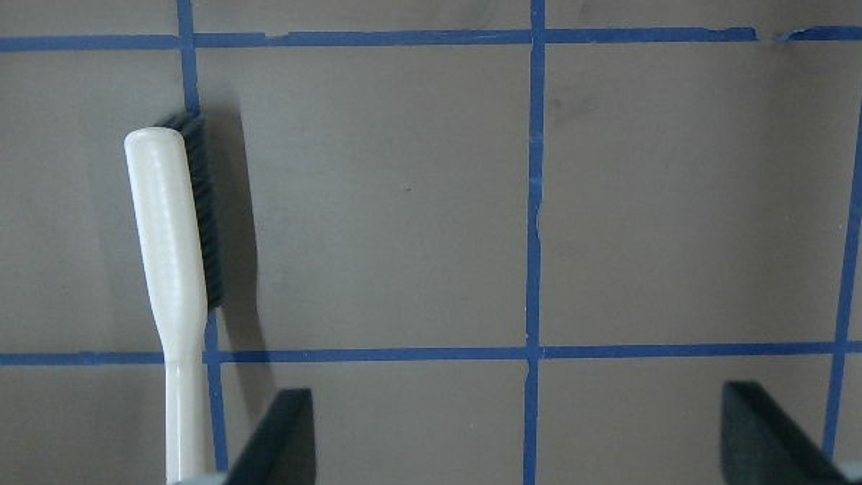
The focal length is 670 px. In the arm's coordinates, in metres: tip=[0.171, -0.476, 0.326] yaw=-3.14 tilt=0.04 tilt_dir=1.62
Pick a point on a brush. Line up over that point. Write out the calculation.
Brush: at (167, 160)
Where the gripper would land: (481, 177)
Gap right in the image: about -0.200 m
Gap up in the image: about 0.023 m
Image right, in the arm's axes = (cos(yaw), sin(yaw)) = (cos(-3.14), sin(-3.14)) = (-1.000, -0.002)
Image up, in the arm's axes = (-sin(yaw), cos(yaw)) = (0.002, -1.000)
Move = gap right * image right + gap up * image up = -0.200 * (-1.000, -0.002) + 0.023 * (0.002, -1.000) = (0.200, -0.023) m
Goal = tip + move = (0.171, -0.476) + (0.200, -0.023) = (0.371, -0.499) m
Distance to move = sqrt(0.200^2 + (-0.023)^2) = 0.201 m
Lined up before moving (within 0.02 m)? 0.201 >= 0.02, so no
